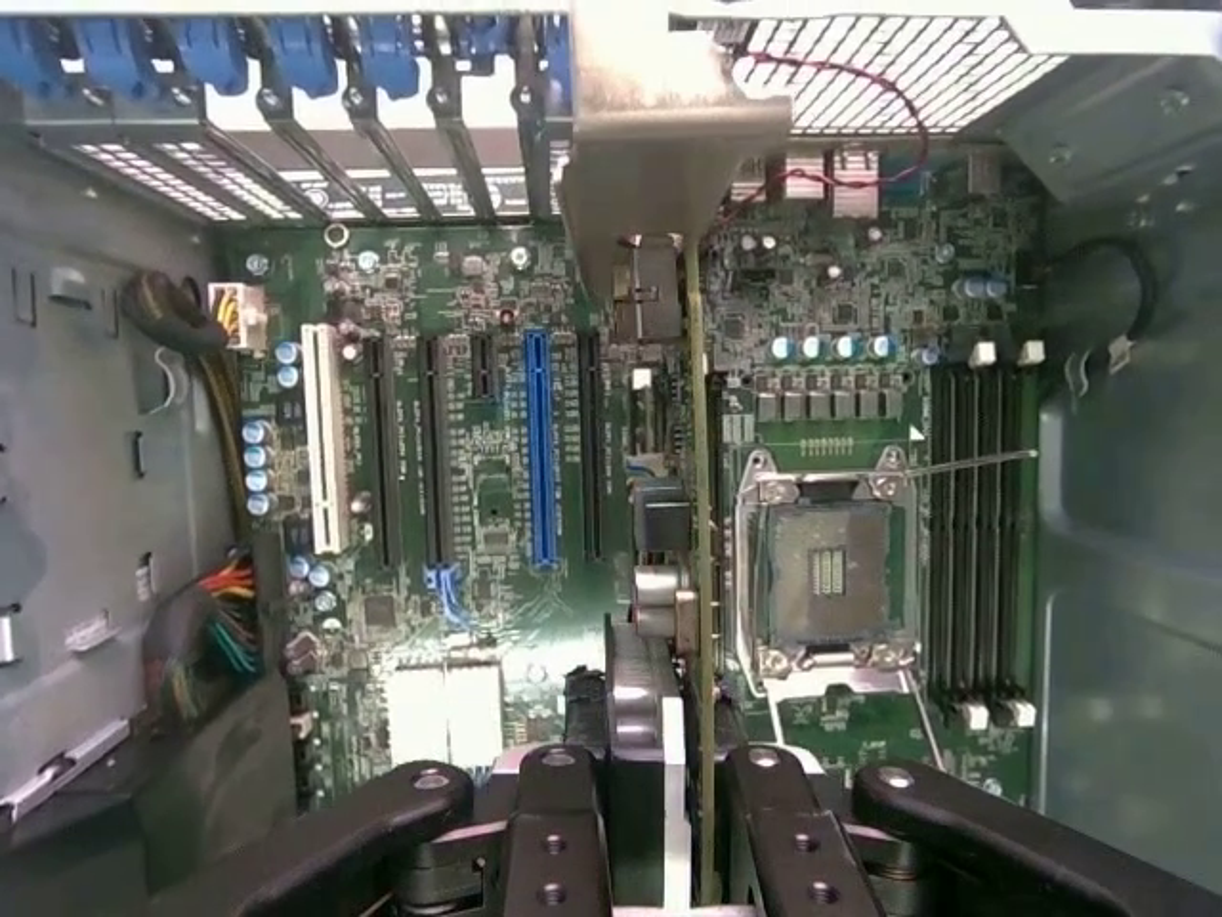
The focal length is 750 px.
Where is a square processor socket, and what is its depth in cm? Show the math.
Position in the image: (825, 549)
Opposite edges: (823, 502), (828, 641)
Size in pixels = sqrt((828 - 823)^2 + (641 - 502)^2) = 139 px
Actual size ≈ 5.8 cm
Depth = focal length * actual size / size in pixels = 750 * 5.8 / 139 = 31.3 cm
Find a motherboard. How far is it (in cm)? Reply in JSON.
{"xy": [461, 434], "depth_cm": 29.7}
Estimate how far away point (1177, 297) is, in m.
0.24
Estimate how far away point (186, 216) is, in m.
0.26
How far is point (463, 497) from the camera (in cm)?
29.9
